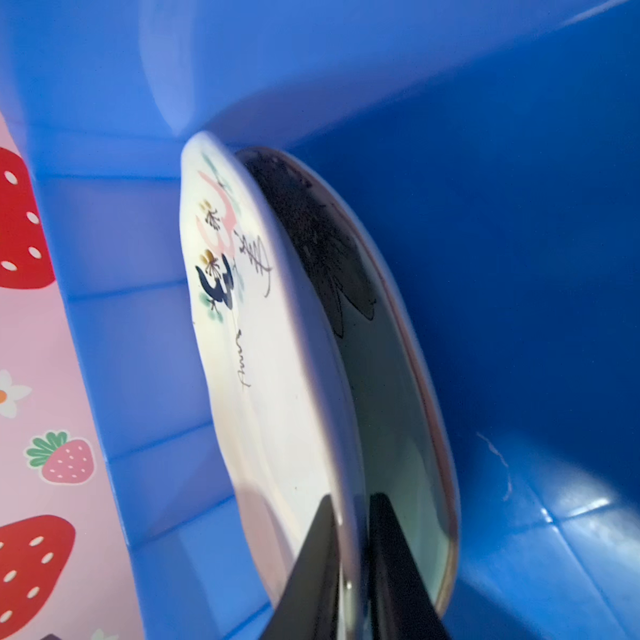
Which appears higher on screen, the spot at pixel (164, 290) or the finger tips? the spot at pixel (164, 290)
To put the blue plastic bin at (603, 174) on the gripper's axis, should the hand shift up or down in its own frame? up
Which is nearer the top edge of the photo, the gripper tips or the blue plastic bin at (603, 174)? the blue plastic bin at (603, 174)
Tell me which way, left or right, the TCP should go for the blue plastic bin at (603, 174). right
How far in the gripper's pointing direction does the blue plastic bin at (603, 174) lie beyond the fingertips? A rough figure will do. 1 cm
